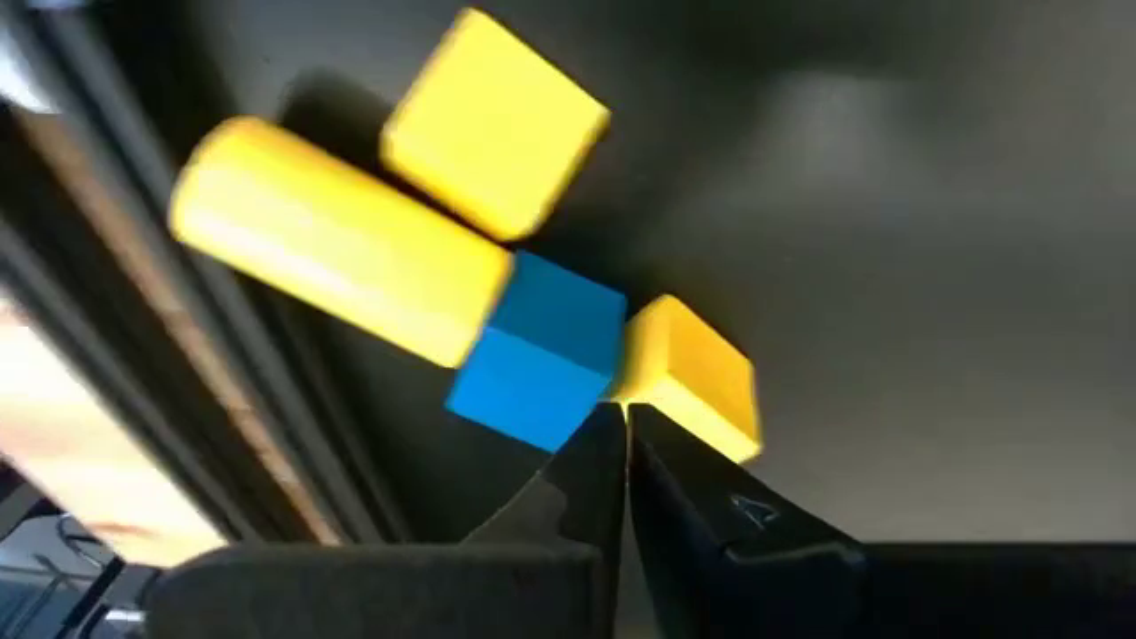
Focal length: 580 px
- I need the width of the yellow cube at x=494, y=125. (in centimeters) Digits only.
= 3.2
- Roughly how long would you say the yellow cylinder is? (in centimeters) Digits only.
= 5.9
- Is the breadth of the yellow cylinder smaller than 1 cm?
= no
- For my lab report, what is the width of the blue block? (in centimeters) Digits only.
= 2.7
